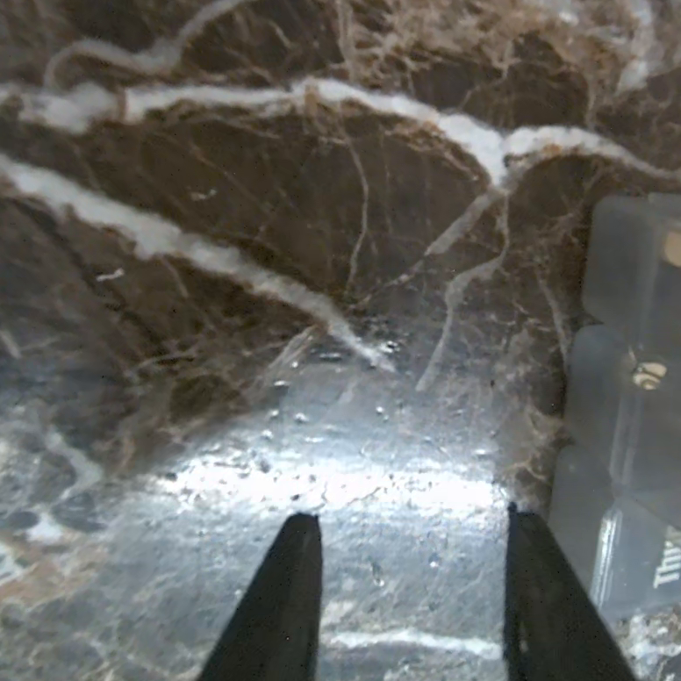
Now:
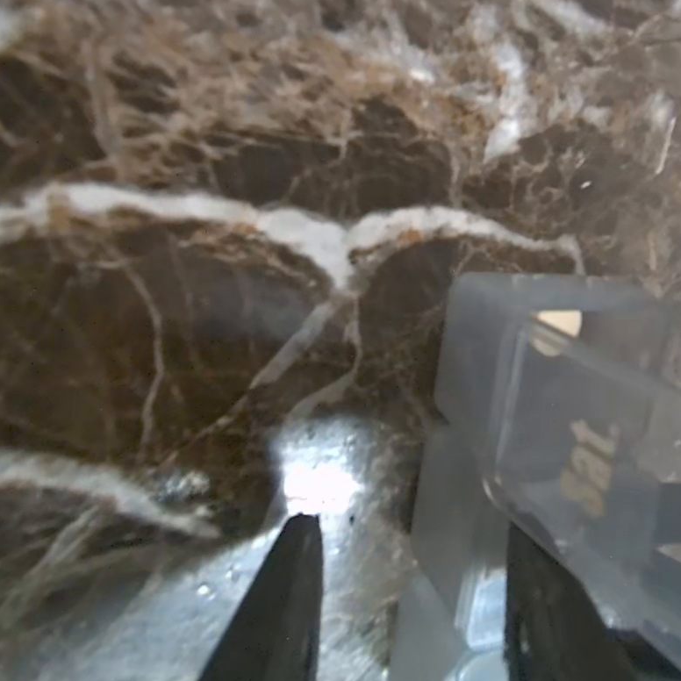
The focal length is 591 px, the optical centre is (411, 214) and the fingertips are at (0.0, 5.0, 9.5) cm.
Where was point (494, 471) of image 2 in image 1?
[637, 341]
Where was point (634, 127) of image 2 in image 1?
out of view
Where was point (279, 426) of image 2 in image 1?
[443, 291]
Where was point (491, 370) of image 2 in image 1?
[634, 267]
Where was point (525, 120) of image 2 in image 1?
[652, 62]
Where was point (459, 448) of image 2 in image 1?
[608, 338]
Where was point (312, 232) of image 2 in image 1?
[478, 137]
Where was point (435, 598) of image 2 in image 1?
[587, 474]
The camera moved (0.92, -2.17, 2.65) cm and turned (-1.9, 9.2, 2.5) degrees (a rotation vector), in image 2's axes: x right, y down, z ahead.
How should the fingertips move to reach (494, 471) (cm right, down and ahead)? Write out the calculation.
Match in image 1: (637, 341)
Lens distortion: small
With the camera's turn undone = (637, 341) rotated by (1.9, -9.2, -2.5) degrees = (537, 308)
Shift in y = 308 - 471 = -163 px
Pixels from centre = 308 - 214 = 94 px
Depth = (focal length * move down - pixels from centre * move ahead) / shift = (591 * (-2.17) - 94 * 2.65) / (-163) = (-1282.47 - 249.1) / (-163) = -1531.57 / (-163) = 9.4 cm
Right of the camera ≈ 1.3 cm
Down from the camera ≈ 3.8 cm
Offset = (right, down, depth) - fingertips = (1.3, 3.8, 9.4) - (0.0, 5.0, 9.5) = (1.3, -1.2, -0.1) cm
Between the fingers? maybe
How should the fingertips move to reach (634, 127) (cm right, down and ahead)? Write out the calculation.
Match in image 1: out of view, so can't triangulate
Estimated depth ≈ 12.7 cm
Right of the camera = (x - centre x) * depth / focal length = (634 - 411) * 12.7 / 591 = 4.8 cm
Down from the camera = (y - centre y) * depth / focal length = (127 - 214) * 12.7 / 591 = -1.9 cm
Offset = (right, down, depth) - fingertips = (4.8, -1.9, 12.7) - (0.0, 5.0, 9.5) = (4.8, -6.9, 3.2) cm
Between the fingers? no
